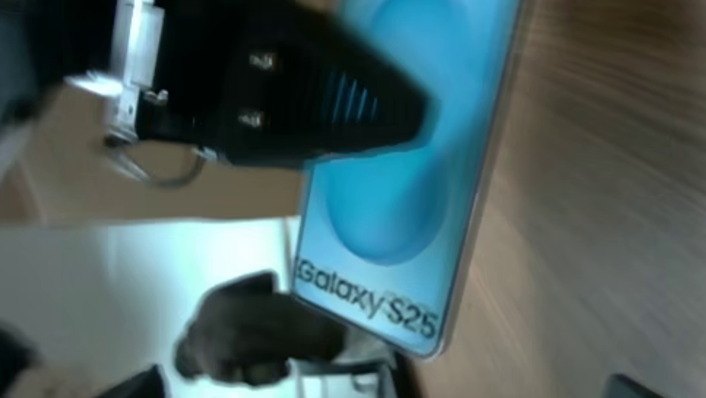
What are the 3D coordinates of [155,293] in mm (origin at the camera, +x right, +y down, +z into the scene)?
(-1271, 615, 3130)

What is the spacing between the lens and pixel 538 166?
0.206m

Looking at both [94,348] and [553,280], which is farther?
[94,348]

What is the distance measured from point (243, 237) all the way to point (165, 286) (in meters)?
0.632

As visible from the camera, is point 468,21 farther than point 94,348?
No

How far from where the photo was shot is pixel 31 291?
3.062 metres

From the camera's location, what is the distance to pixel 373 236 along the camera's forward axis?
0.165 m

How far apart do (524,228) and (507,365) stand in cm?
8.2

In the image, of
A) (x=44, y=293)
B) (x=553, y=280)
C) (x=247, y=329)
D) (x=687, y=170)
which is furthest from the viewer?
(x=44, y=293)

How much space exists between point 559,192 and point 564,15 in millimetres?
68

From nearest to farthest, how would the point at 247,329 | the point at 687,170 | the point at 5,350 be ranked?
the point at 687,170 → the point at 5,350 → the point at 247,329

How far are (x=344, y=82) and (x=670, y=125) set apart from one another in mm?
98

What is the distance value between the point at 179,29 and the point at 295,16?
42 mm

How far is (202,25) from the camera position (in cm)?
16.9

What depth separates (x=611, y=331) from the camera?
159 millimetres

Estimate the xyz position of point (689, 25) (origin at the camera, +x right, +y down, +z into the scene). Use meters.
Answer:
(0.089, -0.046, 0.121)

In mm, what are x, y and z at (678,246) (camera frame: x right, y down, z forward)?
(93, 13, 127)

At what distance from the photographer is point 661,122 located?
13.2 centimetres

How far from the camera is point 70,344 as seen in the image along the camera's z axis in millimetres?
3198

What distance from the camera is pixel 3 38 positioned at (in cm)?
21.8

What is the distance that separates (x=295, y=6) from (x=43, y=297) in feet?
11.706

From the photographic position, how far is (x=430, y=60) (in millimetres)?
150

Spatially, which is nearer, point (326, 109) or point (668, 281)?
point (668, 281)
